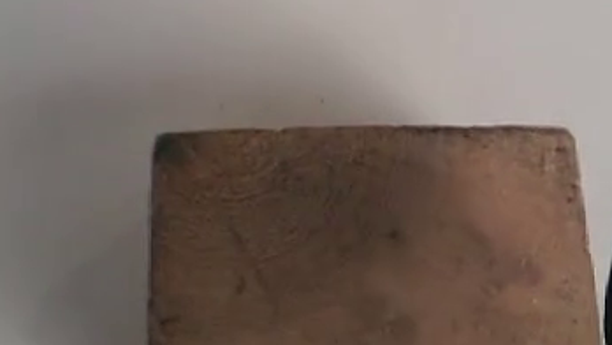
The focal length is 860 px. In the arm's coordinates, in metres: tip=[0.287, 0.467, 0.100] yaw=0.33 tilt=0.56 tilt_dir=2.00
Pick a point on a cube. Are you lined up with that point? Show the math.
Cube: pixel (377, 330)
Where the gripper would land: (276, 294)
Error right in the picture ≈ 0.017 m
Error up in the picture ≈ -0.006 m
Picture right, in the arm's axes = (cos(yaw), sin(yaw)) = (cos(0.33), sin(0.33)) = (0.946, 0.324)
Picture up, in the arm's axes = (-sin(yaw), cos(yaw)) = (-0.324, 0.946)
Move = error right × picture right + error up × picture up = 0.017 × (0.946, 0.324) + (-0.006) × (-0.324, 0.946) = (0.018, 0.000) m
New position = tip + move = (0.287, 0.467) + (0.018, 0.000) = (0.305, 0.467) m
Distance to move = √(0.018² + 0.000²) = 0.018 m
Lined up (within 0.02 m)? 0.018 < 0.02, so yes
